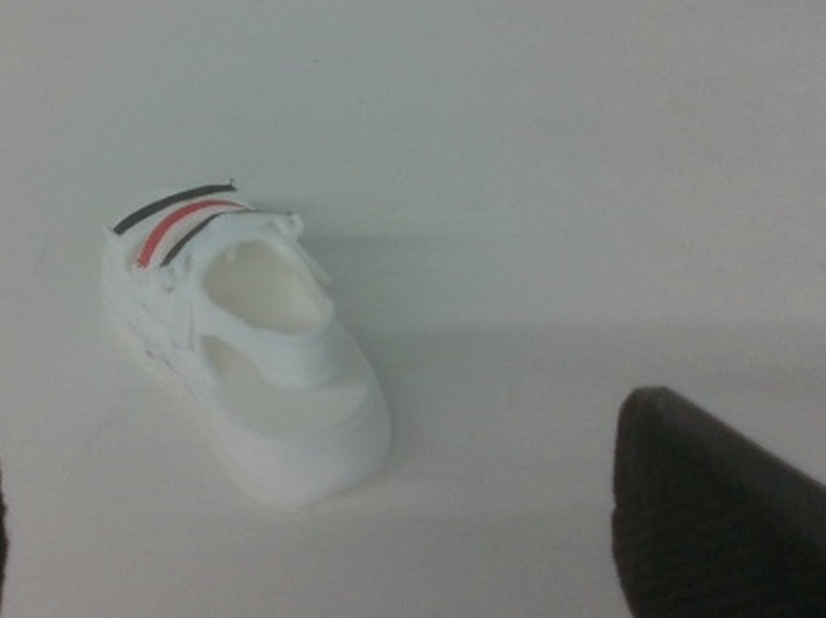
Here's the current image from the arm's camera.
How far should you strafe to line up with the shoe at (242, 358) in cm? 1.5 cm to the left
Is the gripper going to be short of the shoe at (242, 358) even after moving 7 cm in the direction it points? Yes
